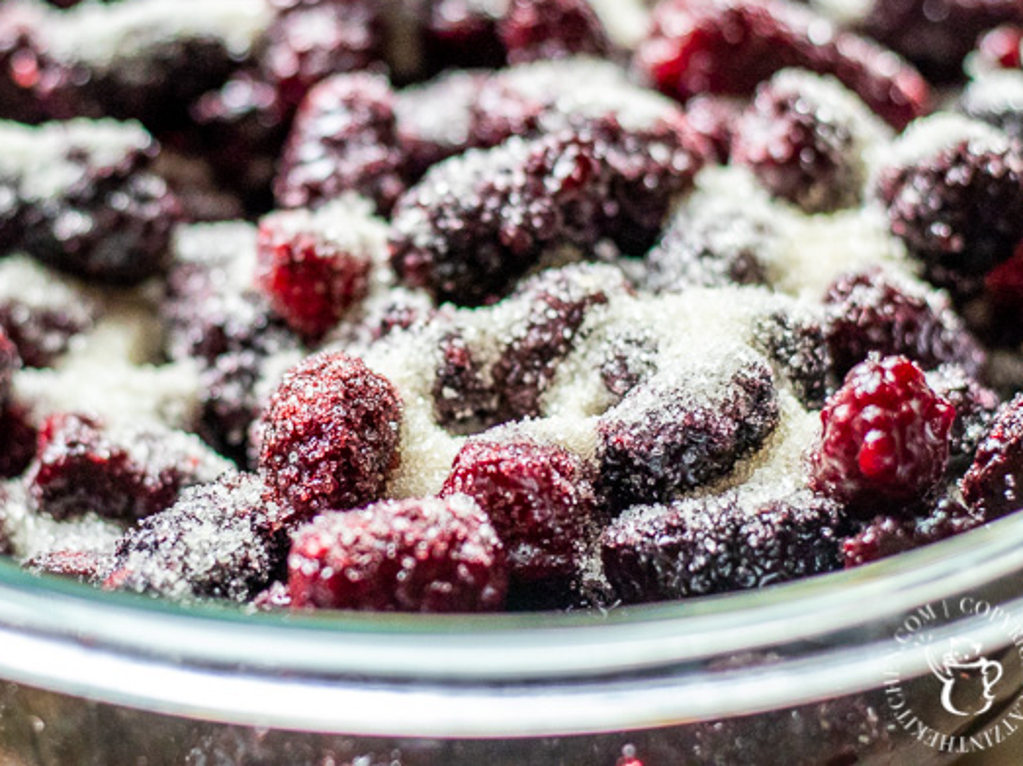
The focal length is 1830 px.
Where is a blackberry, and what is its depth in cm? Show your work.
Location: (718, 548)
Endpoints: (601, 563), (844, 530)
Size in pixels = sqrt((844 - 601)**2 + (563 - 530)**2) = 245 px
Real size ~ 2.7 cm
Depth = focal length * real size / size in pixels = 1830 * 2.7 / 245 = 20.2 cm
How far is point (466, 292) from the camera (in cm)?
25.0
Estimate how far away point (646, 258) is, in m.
0.255
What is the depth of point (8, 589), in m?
0.175
